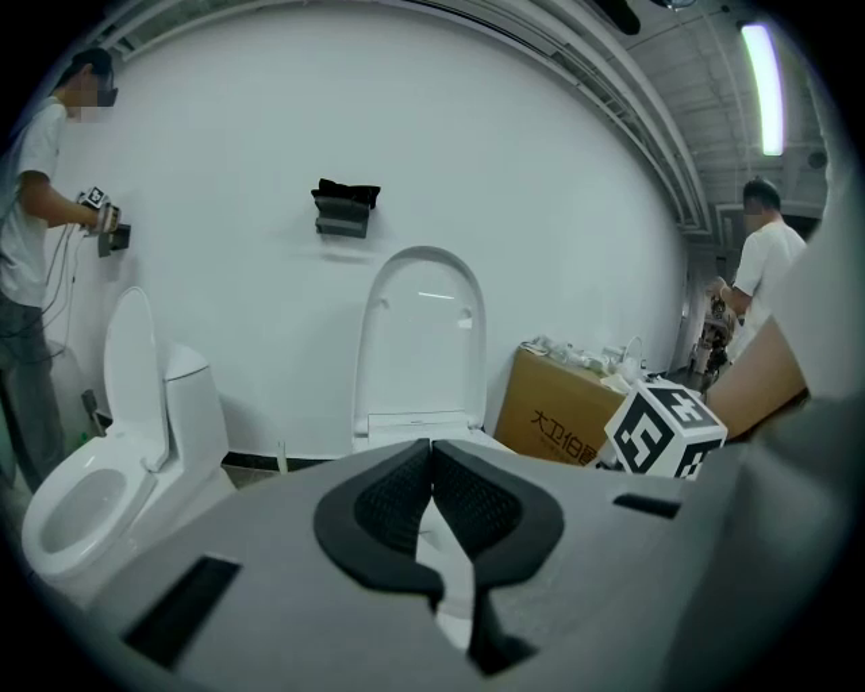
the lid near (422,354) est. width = 37.5 centimeters
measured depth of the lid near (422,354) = 59.1 centimeters
